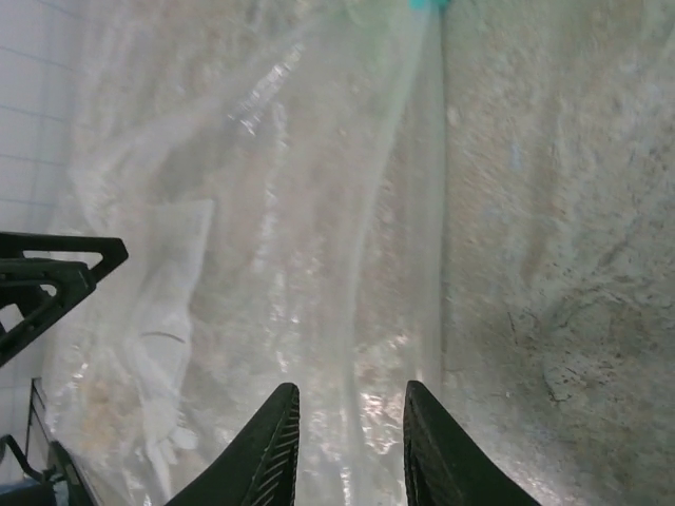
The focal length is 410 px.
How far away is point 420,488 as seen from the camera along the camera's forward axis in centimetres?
7.9

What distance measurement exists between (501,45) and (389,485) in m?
0.132

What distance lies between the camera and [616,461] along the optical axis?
0.085 m

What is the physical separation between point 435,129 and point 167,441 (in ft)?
0.790

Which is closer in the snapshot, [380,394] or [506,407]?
[506,407]

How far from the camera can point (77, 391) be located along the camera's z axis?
0.432 meters

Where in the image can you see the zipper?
(428, 3)

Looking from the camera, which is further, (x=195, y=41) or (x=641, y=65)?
(x=195, y=41)

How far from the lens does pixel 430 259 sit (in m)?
0.122

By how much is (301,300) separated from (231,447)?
3.98 inches

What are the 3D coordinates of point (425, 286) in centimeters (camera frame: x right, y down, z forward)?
(2.5, 1.0, 12.3)

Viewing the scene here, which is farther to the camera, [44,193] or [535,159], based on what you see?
[44,193]

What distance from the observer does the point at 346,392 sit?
143 millimetres

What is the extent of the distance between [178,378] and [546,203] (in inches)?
8.84

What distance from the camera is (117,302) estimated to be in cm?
34.7

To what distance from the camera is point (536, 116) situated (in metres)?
0.102

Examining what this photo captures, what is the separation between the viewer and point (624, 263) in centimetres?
8.6

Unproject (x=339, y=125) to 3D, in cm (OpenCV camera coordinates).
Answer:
(-0.1, -4.8, 15.6)
